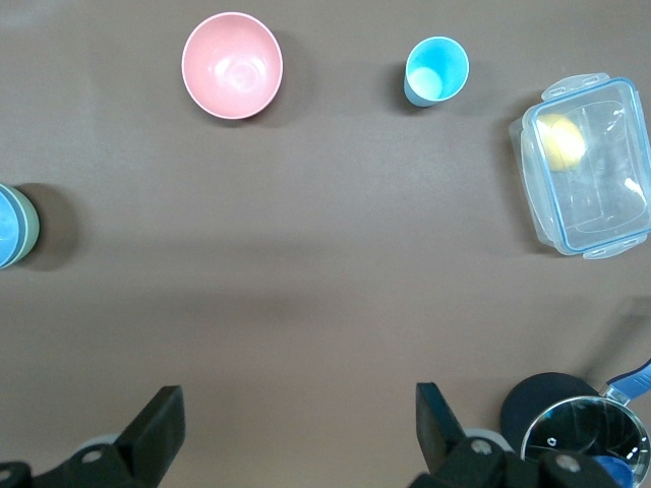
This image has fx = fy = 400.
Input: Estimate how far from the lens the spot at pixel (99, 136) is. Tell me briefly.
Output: About 23.0 inches.
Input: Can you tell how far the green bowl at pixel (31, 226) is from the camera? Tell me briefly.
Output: Around 21.9 inches.
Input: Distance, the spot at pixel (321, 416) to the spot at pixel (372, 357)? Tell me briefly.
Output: ~5.0 inches
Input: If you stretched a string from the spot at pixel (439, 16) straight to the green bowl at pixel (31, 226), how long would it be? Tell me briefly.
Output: It's about 25.6 inches.
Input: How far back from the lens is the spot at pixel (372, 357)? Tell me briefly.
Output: Around 24.1 inches.
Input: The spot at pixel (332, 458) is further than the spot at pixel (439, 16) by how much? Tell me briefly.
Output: Approximately 3.5 inches.
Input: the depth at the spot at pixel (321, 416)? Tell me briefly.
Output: 24.7 inches.
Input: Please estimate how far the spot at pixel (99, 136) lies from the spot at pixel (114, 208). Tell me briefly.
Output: Approximately 4.3 inches.
